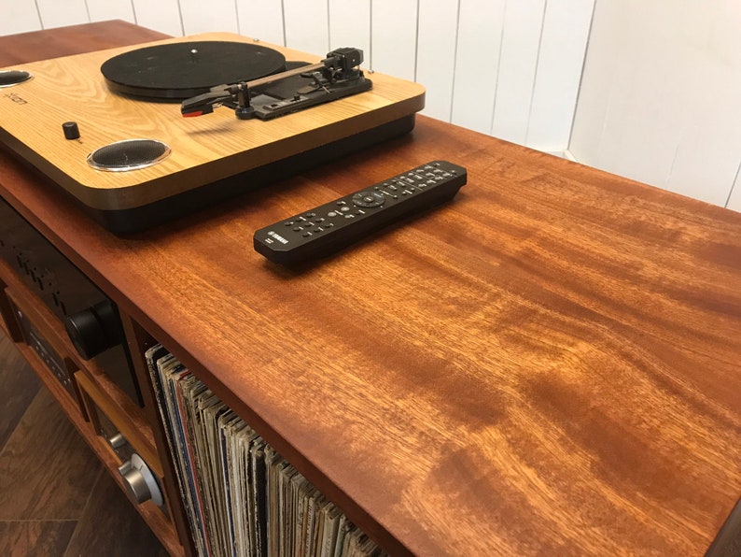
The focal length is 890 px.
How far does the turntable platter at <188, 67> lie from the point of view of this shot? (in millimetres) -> 918 mm.
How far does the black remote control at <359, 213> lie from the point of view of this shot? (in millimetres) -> 722 mm.
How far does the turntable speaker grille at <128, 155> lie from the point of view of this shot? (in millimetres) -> 741 mm.
